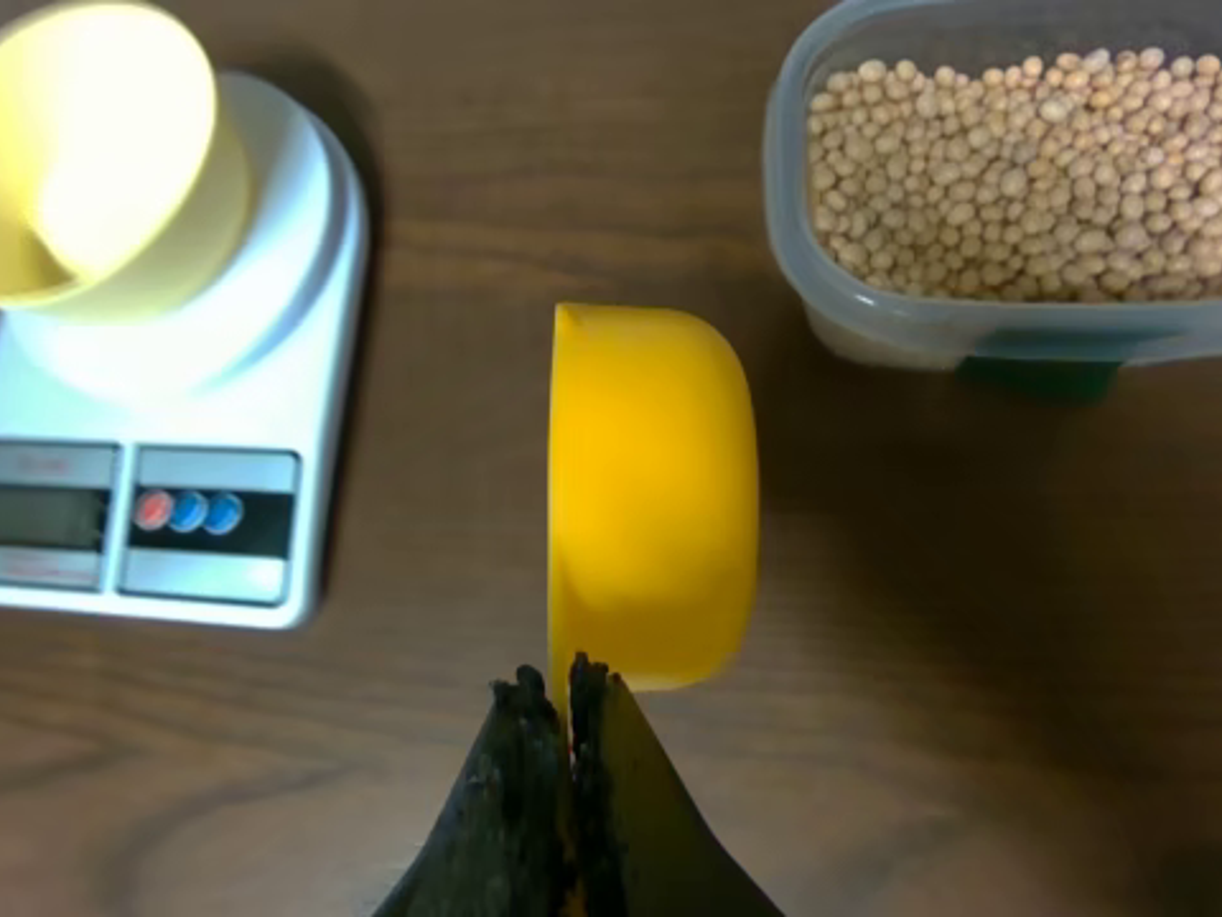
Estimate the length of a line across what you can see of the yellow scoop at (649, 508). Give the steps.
Real size ≈ 2.8 cm
Opposite edges: (551, 508), (757, 508)
Size in pixels = 757 − 551 = 206 px
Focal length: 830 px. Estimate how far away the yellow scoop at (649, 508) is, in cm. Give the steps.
Distance from the camera = focal length × real size / size in pixels = 830 × 2.8 / 206 = 11.3 cm
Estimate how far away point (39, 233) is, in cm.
31.8
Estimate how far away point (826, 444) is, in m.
0.285
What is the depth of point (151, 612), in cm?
29.4
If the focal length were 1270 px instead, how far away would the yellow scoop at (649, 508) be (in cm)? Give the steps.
Distance from the camera = focal length × real size / size in pixels = 1270 × 2.8 / 206 = 17.3 cm
